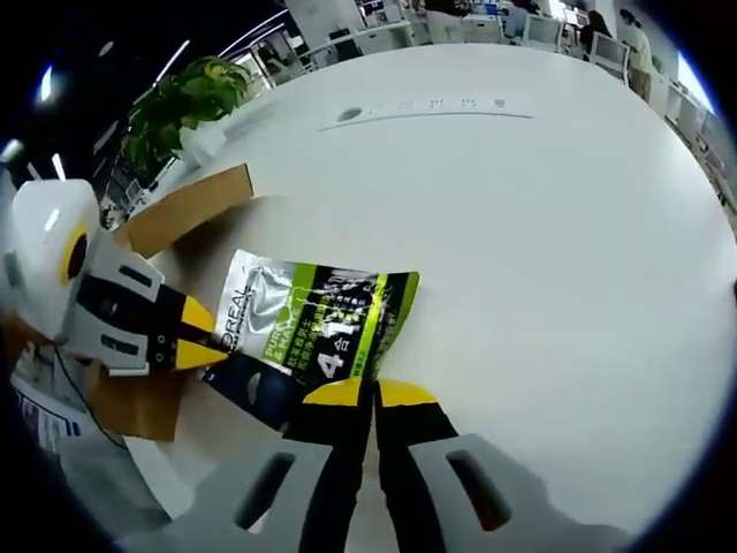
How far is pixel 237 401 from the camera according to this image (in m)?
0.137

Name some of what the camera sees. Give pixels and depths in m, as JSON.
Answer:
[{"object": "brown cardboard shoe box", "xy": [190, 213], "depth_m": 0.167}]

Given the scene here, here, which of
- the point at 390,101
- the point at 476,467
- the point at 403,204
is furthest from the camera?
the point at 390,101

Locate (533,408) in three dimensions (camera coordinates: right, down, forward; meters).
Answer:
(0.085, 0.071, 0.090)

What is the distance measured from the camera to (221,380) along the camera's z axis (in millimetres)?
147

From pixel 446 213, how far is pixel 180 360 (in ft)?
0.688

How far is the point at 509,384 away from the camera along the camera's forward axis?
10.2 centimetres

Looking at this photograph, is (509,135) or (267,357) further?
(509,135)

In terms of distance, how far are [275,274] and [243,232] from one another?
9.8 centimetres

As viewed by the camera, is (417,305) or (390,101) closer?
(417,305)

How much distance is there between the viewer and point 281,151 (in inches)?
12.36

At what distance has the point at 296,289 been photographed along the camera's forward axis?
0.551ft

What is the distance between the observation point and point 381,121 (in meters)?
0.264

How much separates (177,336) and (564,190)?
0.993ft

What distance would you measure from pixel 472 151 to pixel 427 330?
0.167 meters

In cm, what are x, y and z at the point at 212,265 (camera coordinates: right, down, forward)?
(-17.6, -0.8, 23.2)

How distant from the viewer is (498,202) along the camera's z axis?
0.155 m

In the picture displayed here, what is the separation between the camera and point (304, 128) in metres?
0.332
